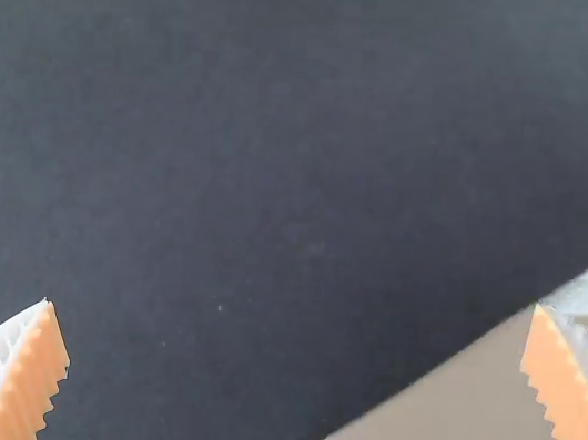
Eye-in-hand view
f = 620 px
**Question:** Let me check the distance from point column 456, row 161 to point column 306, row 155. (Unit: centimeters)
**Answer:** Around 8.9 centimeters

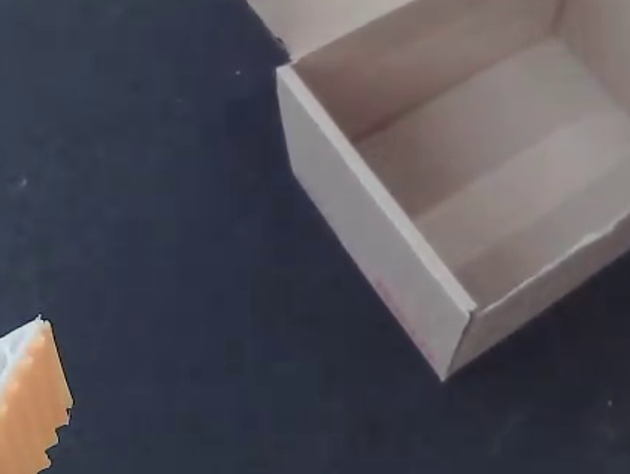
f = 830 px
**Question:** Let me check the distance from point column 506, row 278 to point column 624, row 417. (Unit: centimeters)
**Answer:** Around 8.7 centimeters

